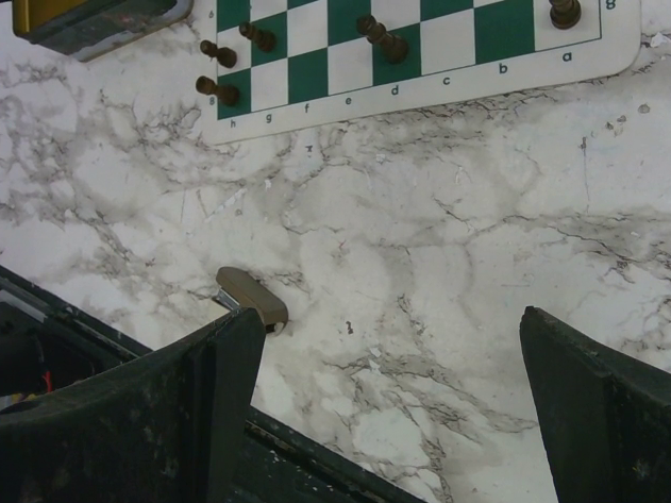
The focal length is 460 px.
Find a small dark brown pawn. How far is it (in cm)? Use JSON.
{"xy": [263, 37], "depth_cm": 35.4}
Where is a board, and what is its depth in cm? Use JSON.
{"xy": [488, 47], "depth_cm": 28.9}
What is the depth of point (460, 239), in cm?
29.8
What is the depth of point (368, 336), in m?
0.327
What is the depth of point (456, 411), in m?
0.299
